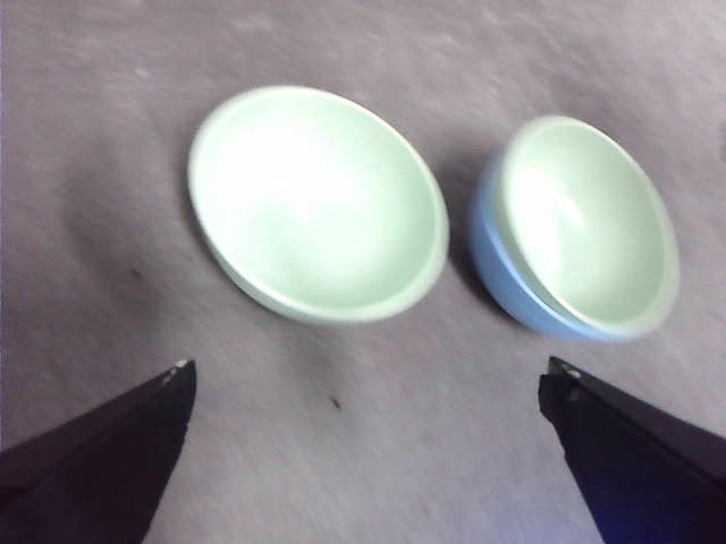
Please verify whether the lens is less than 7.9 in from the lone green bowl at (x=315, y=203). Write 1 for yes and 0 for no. 0
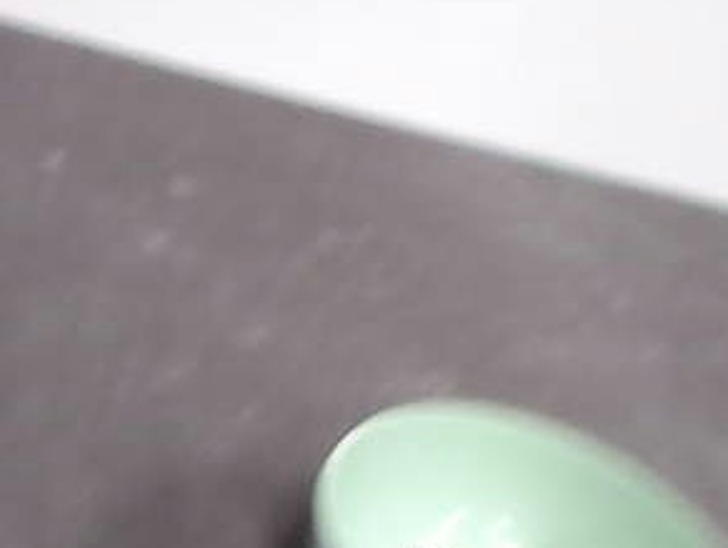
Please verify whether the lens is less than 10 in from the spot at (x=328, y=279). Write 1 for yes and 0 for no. 0
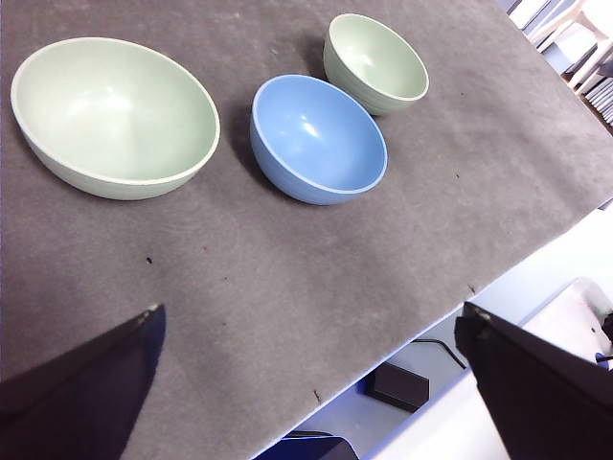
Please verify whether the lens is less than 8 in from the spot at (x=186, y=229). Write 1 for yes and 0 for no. 0
